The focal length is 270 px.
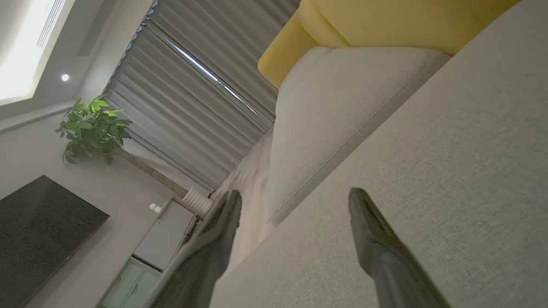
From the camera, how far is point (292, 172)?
2.199 ft

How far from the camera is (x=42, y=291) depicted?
196.2 centimetres

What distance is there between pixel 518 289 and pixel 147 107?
421.8 centimetres

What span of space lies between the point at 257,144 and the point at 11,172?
8.281 ft

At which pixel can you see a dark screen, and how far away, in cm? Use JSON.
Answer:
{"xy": [15, 245], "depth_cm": 198.8}

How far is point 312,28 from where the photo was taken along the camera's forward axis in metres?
2.03

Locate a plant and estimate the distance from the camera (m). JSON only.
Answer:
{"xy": [91, 129], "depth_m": 3.044}

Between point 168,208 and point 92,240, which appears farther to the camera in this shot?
point 168,208

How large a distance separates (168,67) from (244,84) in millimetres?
1008

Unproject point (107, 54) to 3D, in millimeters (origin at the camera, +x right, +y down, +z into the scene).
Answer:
(-2127, -1262, 3601)

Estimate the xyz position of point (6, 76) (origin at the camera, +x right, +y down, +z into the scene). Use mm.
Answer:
(-2607, -759, 2706)

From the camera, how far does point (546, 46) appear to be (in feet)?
0.77

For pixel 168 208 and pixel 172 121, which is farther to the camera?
pixel 172 121

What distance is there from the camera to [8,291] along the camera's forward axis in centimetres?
175.6

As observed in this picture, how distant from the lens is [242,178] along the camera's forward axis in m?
3.10

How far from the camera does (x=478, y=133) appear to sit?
0.23 meters

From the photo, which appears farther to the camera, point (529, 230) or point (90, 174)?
point (90, 174)

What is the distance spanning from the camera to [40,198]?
2.40 meters

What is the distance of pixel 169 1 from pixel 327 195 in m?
3.76

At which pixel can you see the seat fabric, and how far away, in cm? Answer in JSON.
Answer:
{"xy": [485, 177], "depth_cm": 19.4}
